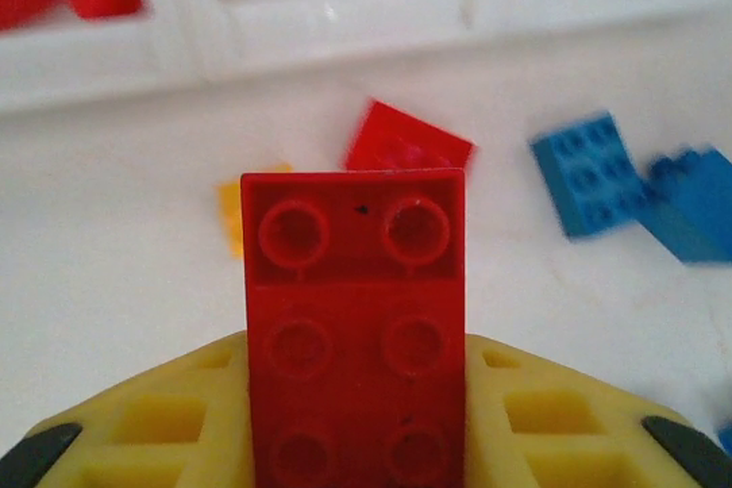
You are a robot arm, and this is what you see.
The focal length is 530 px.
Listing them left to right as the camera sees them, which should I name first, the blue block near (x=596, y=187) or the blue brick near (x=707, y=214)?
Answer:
the blue block
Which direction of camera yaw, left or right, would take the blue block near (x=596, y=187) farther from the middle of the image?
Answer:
left
